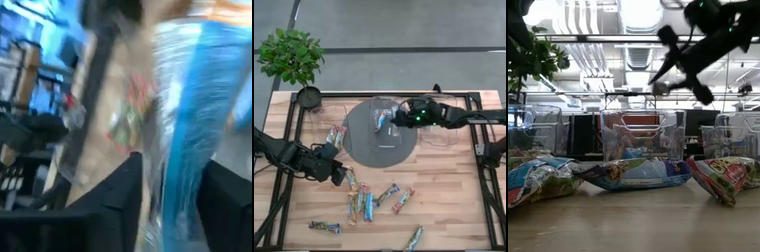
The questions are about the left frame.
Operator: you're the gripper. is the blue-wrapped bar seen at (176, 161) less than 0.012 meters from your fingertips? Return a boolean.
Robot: False
